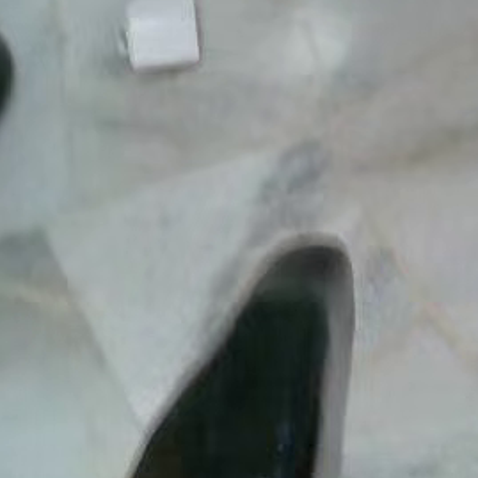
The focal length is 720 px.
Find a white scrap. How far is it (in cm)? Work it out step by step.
Location: (162, 31)
Endpoints: (123, 33), (199, 27)
Size in the image = √((199 − 123)² + (33 − 27)²) = 76 px
Actual size ≈ 8.9 cm
Depth = focal length × actual size ÷ size in the image = 720 × 8.9 ÷ 76 = 84.3 cm
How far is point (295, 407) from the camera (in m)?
0.06
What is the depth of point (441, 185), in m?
0.75
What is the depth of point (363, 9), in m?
0.85
